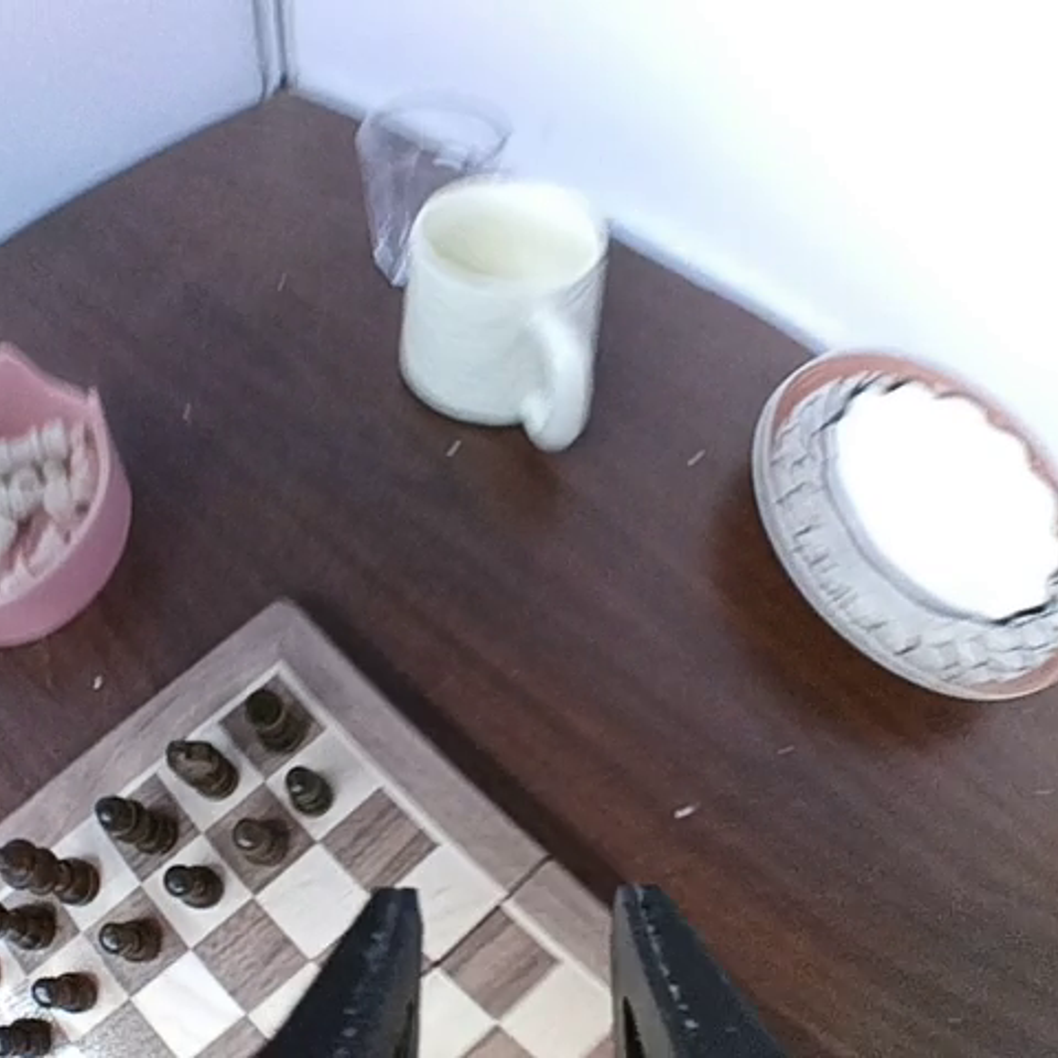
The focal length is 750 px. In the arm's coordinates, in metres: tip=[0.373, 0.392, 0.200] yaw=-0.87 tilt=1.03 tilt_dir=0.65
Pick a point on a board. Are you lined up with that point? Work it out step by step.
Board: pixel (516, 935)
Spot straight below the gripper: (481, 959)
Error right in the picture ≈ 0.012 m
Error up in the picture ≈ 0.008 m
Picture right, in the arm's axes = (cos(yaw), sin(yaw)) = (cos(-0.87), sin(-0.87)) = (0.645, -0.764)
Picture up, in the arm's axes = (-sin(yaw), cos(yaw)) = (0.764, 0.645)
Move = error right × picture right + error up × picture up = 0.012 × (0.645, -0.764) + 0.008 × (0.764, 0.645) = (0.014, -0.004) m
Goal = tip + move = (0.373, 0.392) + (0.014, -0.004) = (0.387, 0.388) m
Distance to move = √(0.014² + (-0.004)²) = 0.015 m
Lined up (within 0.02 m)? 0.015 < 0.02, so yes
